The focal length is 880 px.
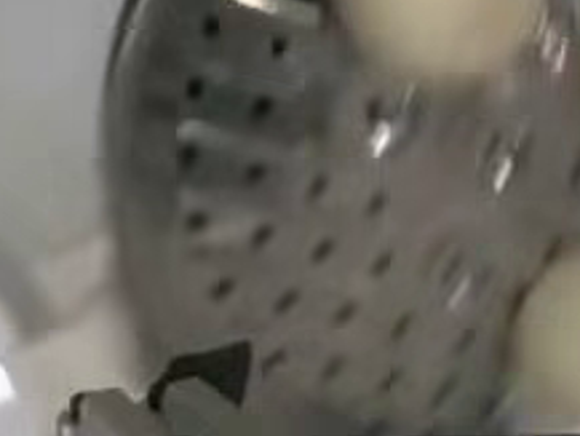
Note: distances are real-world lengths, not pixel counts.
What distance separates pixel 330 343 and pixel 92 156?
0.18 metres

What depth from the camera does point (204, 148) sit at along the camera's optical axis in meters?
0.32

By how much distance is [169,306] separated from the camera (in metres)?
0.33

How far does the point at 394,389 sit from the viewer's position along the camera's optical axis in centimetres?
36.0

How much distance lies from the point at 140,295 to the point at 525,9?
161mm

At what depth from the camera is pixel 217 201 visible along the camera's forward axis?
0.33 m

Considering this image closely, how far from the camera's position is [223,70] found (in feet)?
1.02

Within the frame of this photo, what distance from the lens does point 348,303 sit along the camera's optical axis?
347mm

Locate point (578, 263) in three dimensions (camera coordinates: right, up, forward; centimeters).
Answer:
(11.5, -1.8, 34.3)

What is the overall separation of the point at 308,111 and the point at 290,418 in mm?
122

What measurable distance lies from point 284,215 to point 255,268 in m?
0.02

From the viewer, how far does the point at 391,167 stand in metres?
0.33

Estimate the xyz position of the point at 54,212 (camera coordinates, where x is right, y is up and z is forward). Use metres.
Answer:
(-0.118, 0.004, 0.467)

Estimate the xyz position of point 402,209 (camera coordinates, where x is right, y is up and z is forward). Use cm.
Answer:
(4.4, 0.3, 33.9)

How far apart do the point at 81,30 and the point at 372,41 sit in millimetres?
198

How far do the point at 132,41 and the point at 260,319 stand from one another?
0.385 feet

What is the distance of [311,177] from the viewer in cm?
33.0

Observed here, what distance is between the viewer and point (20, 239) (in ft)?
1.53
